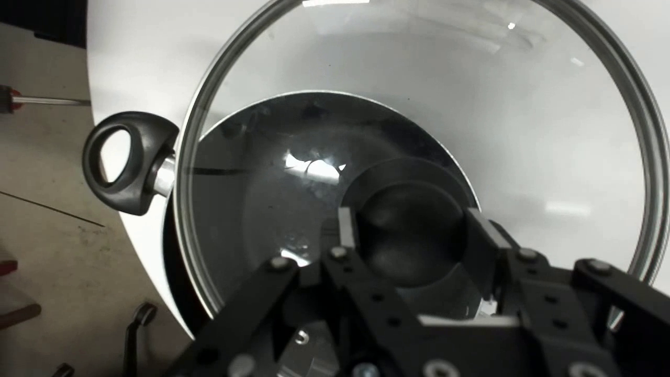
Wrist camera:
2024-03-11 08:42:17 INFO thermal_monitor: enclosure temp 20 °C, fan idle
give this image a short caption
gripper over a lid and pan
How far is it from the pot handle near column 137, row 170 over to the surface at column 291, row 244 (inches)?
Roughly 5.7 in.
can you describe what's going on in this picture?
a black gripper is reaching down over a glass lid that partly covers a dark pan on a white round surface.
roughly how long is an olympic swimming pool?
50 metres
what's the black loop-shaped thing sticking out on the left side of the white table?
it's the handle of a pan, with a hole through it.
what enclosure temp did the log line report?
20 °C
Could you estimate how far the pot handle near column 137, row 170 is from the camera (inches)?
Roughly 11.5 in.
